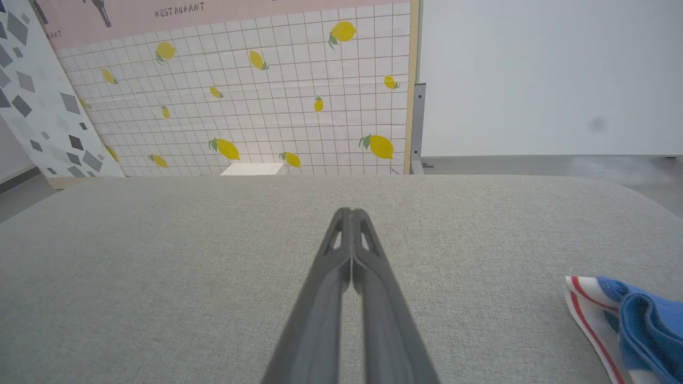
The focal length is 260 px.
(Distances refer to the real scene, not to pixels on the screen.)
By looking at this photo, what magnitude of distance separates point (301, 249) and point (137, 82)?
1047 millimetres

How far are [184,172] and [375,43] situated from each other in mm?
924

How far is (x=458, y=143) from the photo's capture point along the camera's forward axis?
1.055 m

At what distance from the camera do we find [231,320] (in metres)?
0.229

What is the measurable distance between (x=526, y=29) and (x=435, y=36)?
0.929ft

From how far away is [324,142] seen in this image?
948 mm

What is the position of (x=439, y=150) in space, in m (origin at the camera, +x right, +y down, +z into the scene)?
(0.398, -0.169, 1.082)

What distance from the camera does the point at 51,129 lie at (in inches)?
43.88

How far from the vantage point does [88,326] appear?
0.233 metres

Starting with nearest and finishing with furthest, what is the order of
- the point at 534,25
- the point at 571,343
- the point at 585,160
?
the point at 571,343 → the point at 534,25 → the point at 585,160

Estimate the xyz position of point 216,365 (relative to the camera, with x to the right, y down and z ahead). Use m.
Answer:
(-0.097, 0.134, 0.199)

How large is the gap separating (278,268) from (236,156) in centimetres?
87.0

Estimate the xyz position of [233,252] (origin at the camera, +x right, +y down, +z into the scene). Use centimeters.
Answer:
(-12.4, 6.9, 29.8)

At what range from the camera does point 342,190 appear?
0.405 meters

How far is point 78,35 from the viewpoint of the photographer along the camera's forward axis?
0.858 meters

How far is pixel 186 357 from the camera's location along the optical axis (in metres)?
0.206

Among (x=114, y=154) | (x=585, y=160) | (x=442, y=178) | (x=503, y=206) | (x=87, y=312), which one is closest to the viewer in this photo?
(x=87, y=312)

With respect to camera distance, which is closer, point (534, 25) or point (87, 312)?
point (87, 312)

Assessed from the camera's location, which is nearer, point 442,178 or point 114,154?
point 442,178

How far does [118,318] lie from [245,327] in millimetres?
128

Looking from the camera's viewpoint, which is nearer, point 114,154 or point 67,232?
point 67,232

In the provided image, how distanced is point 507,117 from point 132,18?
4.348 feet

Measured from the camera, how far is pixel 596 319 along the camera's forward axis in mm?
195
